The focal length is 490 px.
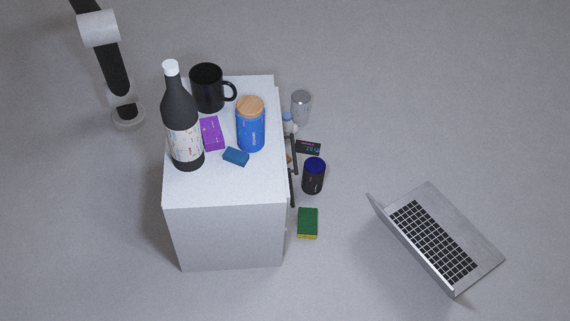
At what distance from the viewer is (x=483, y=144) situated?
1.68 metres

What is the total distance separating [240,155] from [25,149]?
0.85 meters

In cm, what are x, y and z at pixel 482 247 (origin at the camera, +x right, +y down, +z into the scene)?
(57.9, 25.5, 142.9)

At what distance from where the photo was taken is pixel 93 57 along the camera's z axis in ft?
6.06

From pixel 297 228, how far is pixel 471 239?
1.691 ft

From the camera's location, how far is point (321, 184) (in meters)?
1.50

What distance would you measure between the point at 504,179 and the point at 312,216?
0.66m

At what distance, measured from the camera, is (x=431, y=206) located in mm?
1505

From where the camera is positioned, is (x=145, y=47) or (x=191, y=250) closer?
(x=191, y=250)

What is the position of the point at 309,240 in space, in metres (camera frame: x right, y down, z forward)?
(0.072, 0.235, 1.433)

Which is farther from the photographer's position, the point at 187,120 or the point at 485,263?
the point at 485,263

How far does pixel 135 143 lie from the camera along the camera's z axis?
5.302 feet

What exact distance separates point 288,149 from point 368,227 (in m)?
0.37

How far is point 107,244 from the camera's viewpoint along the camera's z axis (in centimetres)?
139.9

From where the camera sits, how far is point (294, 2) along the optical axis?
210.1cm

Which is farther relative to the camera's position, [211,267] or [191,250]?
[211,267]

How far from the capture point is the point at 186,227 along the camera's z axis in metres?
1.15
